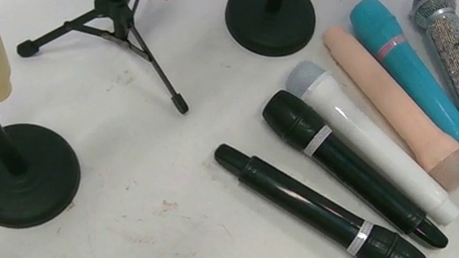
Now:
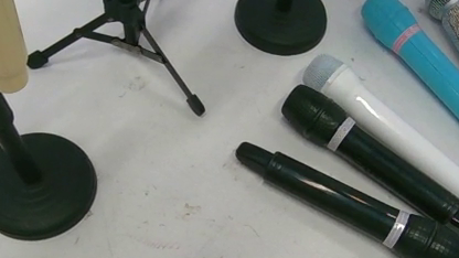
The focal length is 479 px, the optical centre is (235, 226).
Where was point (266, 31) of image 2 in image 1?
[254, 31]
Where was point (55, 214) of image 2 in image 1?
[39, 204]
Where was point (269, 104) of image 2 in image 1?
[251, 105]
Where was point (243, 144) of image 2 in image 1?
[222, 146]
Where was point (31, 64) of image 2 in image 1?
[21, 53]
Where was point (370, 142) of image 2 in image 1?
[344, 151]
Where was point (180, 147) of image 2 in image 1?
[162, 144]
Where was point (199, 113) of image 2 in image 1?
[182, 111]
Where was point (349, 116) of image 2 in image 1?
[326, 124]
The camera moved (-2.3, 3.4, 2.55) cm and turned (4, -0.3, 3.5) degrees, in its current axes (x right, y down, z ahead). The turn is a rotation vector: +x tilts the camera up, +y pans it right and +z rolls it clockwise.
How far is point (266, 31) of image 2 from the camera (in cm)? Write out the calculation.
Match in image 1: (254, 31)
Lens distortion: small
Corrected for the turn = (254, 31) rotated by (-4, 0.3, -3.5) degrees = (245, 68)
Disparity in y = 68 - 31 = 37 px
Pixels from centre = 68 - 226 = -158 px
Depth = (focal length × move down - pixels from centre × move ahead) / disparity = (479 × 3.4 - (-158) × 2.55) / 37 = (1628.6 - (-402.9)) / 37 = 2031.5 / 37 = 54.9 cm
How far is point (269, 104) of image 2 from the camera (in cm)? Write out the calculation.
Match in image 1: (251, 105)
Lens distortion: small
Corrected for the turn = (251, 105) rotated by (-4, 0.3, -3.5) degrees = (247, 139)
Disparity in y = 139 - 104 = 35 px
Pixels from centre = 139 - 226 = -87 px
Depth = (focal length × move down - pixels from centre × move ahead) / disparity = (479 × 3.4 - (-87) × 2.55) / 35 = (1628.6 - (-221.85)) / 35 = 1850.45 / 35 = 52.9 cm
